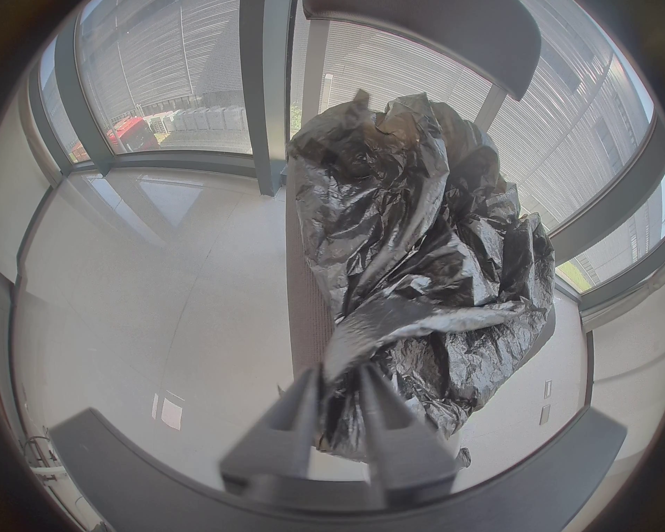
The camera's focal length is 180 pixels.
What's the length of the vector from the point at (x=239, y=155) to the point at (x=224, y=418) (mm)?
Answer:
1031
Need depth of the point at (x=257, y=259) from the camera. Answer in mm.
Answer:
592
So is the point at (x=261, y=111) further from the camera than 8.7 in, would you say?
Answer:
Yep
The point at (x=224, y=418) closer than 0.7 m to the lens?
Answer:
Yep
